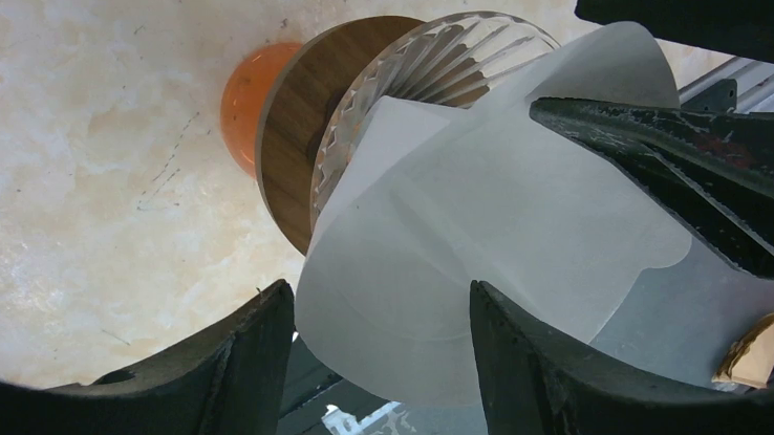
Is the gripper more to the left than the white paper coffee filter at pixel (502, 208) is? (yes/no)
Yes
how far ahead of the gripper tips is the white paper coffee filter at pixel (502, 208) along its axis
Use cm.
For the fingertips to be even with the white paper coffee filter at pixel (502, 208), the arm must advance 2.5 centimeters.
